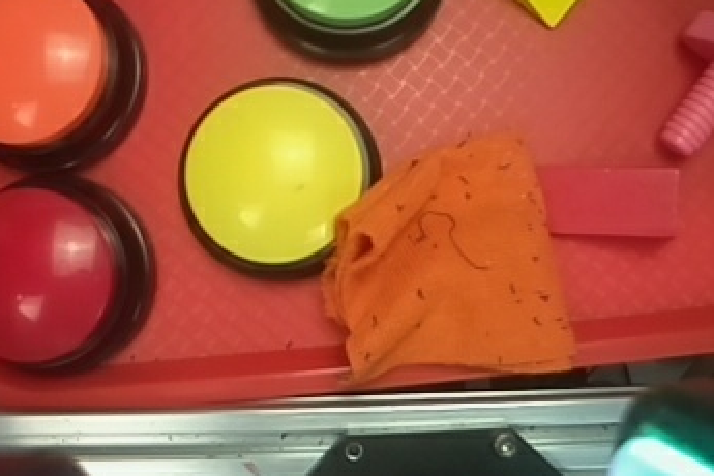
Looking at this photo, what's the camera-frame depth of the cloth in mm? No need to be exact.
269 millimetres

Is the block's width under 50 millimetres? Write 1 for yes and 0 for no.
1

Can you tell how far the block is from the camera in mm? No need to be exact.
289 millimetres

